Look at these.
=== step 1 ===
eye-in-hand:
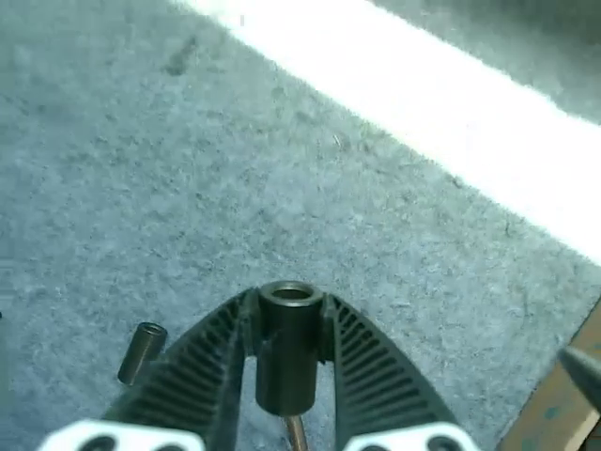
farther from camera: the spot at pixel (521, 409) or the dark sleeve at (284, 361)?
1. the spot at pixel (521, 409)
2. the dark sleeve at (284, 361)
1
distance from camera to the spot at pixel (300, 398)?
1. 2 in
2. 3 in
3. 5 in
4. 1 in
3
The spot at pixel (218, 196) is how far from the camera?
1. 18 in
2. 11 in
2
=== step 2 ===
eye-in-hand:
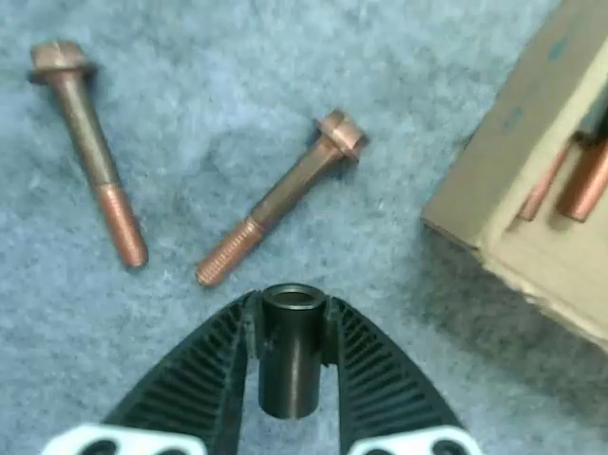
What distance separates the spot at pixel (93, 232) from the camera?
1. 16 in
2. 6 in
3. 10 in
2
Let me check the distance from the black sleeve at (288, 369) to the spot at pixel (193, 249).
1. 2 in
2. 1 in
1
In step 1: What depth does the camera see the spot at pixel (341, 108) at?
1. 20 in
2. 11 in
2
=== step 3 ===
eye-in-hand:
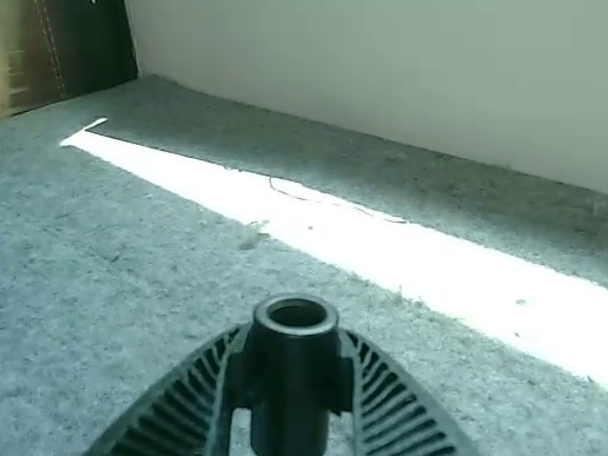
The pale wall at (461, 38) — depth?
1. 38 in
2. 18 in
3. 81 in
2
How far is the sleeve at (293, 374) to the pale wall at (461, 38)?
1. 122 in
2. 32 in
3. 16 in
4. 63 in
3
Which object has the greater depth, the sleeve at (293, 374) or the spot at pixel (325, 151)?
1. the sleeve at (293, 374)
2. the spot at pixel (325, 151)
2
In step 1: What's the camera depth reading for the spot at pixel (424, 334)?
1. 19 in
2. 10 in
2
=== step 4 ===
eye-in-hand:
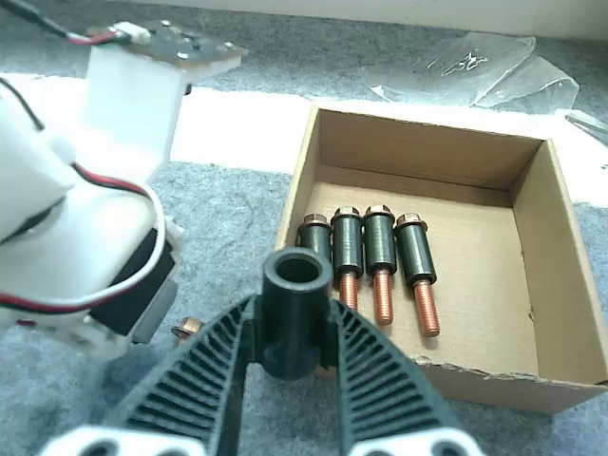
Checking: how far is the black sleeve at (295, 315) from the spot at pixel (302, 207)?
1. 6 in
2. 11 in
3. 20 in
1
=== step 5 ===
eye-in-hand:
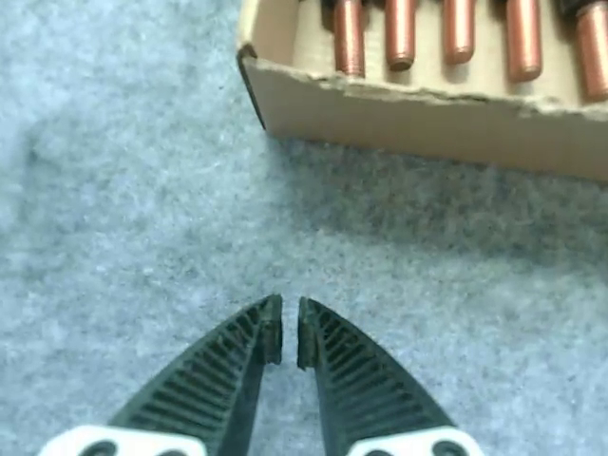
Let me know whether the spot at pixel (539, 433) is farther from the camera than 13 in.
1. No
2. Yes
1
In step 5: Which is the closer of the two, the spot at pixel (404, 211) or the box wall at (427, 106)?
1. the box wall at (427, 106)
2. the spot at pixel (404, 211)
1
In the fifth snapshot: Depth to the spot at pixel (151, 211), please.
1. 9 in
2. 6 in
2
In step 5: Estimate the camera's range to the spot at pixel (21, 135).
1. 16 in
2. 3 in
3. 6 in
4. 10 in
3
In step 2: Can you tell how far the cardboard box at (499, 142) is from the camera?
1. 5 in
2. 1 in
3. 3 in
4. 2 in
1
